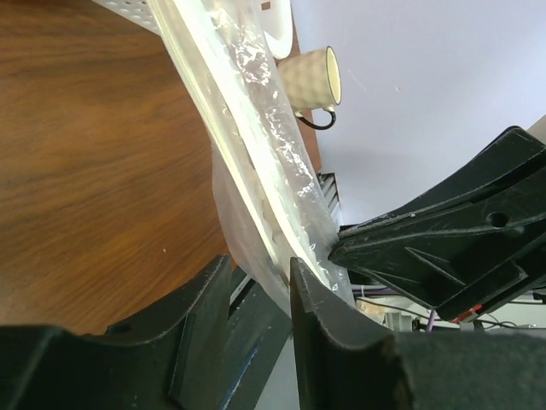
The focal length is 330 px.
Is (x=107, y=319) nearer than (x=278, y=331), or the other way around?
(x=107, y=319)

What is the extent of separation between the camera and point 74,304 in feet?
0.660

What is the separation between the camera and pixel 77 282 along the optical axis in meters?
0.204

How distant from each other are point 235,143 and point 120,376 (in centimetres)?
9.0

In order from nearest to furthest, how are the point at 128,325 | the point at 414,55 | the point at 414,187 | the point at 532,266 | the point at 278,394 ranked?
the point at 128,325 < the point at 532,266 < the point at 278,394 < the point at 414,55 < the point at 414,187

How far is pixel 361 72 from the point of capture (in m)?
0.679

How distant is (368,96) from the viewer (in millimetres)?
692

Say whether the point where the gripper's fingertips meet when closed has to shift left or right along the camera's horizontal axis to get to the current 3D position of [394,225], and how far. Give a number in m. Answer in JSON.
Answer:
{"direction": "right", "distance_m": 0.067}

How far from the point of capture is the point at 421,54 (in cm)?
63.0

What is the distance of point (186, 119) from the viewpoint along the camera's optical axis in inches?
12.40

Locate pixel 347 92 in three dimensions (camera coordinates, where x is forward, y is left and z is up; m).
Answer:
(0.705, -0.147, 0.244)

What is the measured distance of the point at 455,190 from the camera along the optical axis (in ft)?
0.572

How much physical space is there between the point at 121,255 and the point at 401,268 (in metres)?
0.187

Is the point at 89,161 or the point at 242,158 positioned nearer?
the point at 242,158

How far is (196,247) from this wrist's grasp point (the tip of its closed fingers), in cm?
17.8

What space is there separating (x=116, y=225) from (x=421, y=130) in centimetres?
63.0

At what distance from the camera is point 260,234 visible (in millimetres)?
142

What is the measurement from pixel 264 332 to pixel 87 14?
35.8cm

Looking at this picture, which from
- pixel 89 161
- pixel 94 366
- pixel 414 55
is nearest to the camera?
pixel 94 366

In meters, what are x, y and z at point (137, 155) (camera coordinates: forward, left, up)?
(0.257, 0.109, 0.041)

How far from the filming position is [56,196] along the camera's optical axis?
0.197 meters

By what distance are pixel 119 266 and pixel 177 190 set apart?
3.42 inches

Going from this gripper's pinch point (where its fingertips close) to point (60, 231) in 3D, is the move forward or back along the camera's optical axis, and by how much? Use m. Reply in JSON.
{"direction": "forward", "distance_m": 0.049}

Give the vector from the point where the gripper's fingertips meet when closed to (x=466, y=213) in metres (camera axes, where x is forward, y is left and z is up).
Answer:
(0.016, -0.101, 0.021)

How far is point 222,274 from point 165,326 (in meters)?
0.046

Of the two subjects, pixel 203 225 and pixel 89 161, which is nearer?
pixel 89 161

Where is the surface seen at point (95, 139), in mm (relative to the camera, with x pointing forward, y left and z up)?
(224, 125, 46)
